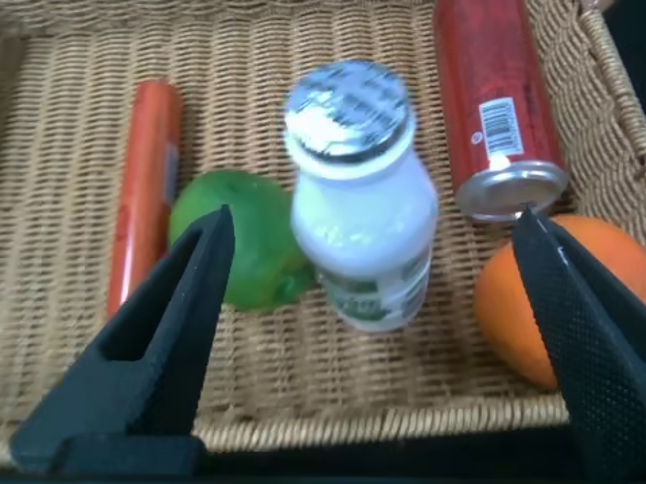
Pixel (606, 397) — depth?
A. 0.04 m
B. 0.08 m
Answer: B
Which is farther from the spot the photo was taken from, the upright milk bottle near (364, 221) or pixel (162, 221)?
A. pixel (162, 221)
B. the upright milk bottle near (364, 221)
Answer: A
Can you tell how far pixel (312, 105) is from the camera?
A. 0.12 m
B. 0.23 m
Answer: A
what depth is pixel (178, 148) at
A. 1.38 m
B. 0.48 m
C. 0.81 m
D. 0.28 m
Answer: D
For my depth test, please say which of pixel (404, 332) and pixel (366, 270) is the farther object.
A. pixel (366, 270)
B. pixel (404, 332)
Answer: B
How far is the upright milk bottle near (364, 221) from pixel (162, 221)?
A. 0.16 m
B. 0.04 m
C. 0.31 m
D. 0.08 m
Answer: A
